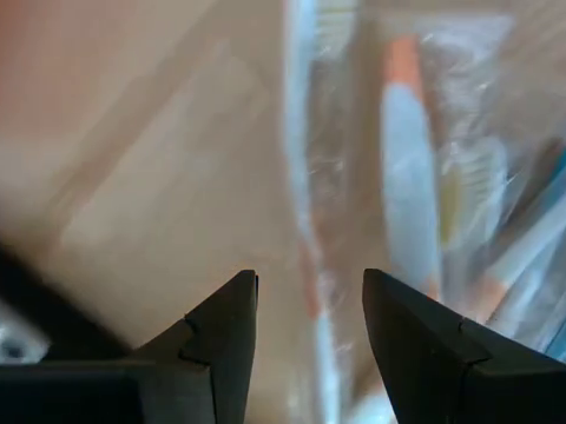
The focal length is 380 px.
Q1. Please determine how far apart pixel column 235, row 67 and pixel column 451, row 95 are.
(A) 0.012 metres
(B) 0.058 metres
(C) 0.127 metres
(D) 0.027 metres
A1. B

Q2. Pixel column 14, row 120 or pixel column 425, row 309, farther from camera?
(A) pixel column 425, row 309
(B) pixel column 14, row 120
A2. B

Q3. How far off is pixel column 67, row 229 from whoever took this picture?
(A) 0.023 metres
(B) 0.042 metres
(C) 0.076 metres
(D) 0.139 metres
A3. D

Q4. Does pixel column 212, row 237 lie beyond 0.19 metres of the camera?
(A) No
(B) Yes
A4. A

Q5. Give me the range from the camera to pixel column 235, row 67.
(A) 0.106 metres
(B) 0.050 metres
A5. A

